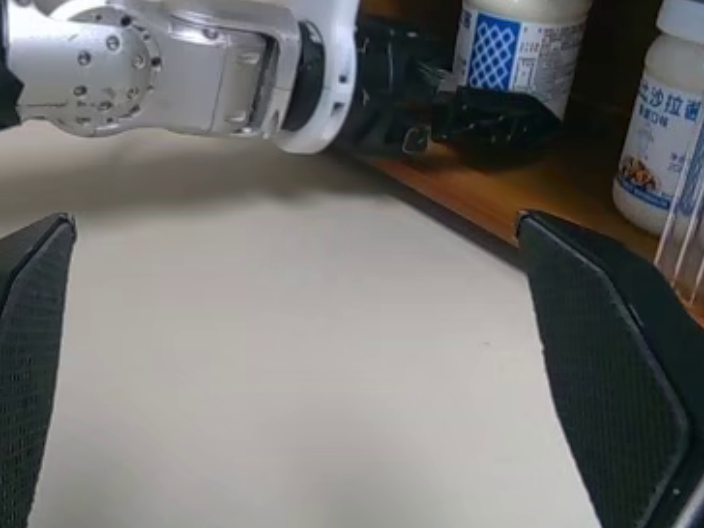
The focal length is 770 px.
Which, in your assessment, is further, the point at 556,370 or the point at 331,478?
the point at 331,478

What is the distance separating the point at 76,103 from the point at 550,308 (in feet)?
0.673

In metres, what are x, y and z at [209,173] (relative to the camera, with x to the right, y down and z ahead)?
(-0.073, -0.047, 0.380)

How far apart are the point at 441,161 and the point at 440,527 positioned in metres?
0.188

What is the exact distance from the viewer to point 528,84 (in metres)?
0.340

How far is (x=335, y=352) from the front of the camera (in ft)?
0.913

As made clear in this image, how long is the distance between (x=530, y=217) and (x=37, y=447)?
0.236 ft

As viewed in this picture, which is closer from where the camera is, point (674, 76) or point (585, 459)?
point (585, 459)

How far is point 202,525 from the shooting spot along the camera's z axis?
213 millimetres

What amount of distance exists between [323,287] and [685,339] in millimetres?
235

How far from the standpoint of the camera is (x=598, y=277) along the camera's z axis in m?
0.090

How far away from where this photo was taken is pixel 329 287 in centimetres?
31.2

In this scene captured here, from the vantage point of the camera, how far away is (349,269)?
324mm

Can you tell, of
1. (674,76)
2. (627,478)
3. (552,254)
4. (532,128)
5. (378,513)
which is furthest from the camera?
(532,128)

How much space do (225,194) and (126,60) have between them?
11.7 cm

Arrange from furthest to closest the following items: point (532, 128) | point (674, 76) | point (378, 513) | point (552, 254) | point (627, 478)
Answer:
point (532, 128) → point (674, 76) → point (378, 513) → point (552, 254) → point (627, 478)

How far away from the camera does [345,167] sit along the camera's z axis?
0.397 metres

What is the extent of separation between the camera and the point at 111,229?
13.12 inches

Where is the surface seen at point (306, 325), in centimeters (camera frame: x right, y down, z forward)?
(-1.8, 2.3, 29.0)

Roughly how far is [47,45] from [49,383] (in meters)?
0.184

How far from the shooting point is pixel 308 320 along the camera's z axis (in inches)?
11.53

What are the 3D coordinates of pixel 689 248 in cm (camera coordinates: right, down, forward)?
(11.2, -0.6, 27.2)

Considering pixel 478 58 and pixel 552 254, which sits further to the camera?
pixel 478 58
